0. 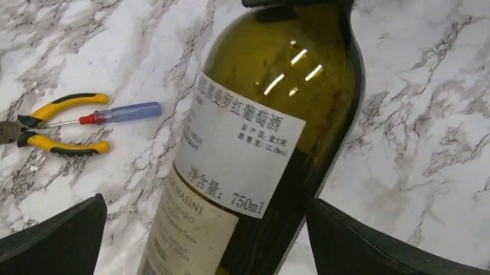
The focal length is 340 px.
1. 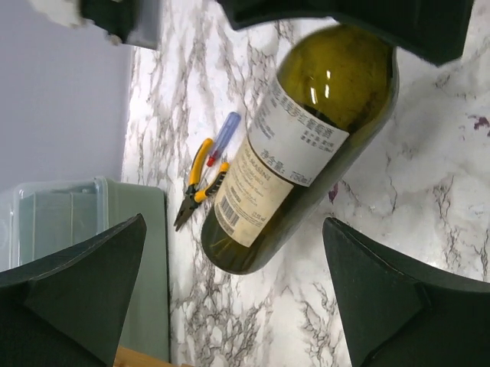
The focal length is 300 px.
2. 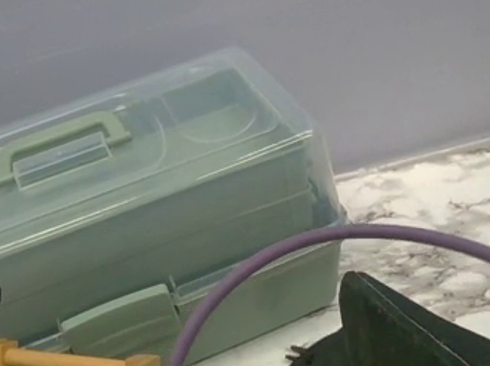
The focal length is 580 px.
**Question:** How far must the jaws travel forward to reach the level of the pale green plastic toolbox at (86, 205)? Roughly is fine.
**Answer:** approx. 206 millimetres

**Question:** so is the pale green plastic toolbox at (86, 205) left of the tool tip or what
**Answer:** yes

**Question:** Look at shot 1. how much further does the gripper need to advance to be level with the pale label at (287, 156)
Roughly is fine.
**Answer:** approx. 52 millimetres

